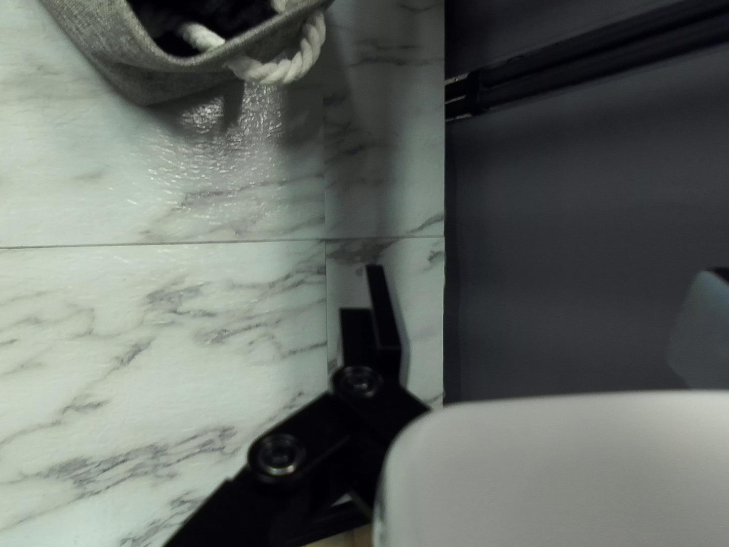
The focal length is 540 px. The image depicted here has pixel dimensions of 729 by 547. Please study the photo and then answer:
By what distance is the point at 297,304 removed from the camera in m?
0.515

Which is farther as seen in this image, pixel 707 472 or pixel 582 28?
pixel 582 28

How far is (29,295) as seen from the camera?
383 millimetres

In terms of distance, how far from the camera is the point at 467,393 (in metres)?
0.674

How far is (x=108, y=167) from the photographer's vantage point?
41.1 cm

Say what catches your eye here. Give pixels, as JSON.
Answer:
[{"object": "basket", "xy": [134, 67]}]

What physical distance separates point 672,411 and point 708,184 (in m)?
0.438

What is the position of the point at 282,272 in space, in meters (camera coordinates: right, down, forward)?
(-0.079, -0.001, 0.504)

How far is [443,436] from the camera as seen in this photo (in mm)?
74

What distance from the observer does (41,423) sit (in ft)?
1.289

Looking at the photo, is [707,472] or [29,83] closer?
[707,472]

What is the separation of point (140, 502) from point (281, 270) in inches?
9.30

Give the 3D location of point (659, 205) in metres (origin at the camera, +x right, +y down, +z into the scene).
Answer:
(0.247, -0.057, 0.476)

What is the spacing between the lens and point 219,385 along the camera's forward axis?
474 millimetres

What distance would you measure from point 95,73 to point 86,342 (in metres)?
0.212

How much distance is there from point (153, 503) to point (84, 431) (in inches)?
3.55

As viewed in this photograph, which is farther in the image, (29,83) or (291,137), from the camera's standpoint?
(291,137)

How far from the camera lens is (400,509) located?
66 mm
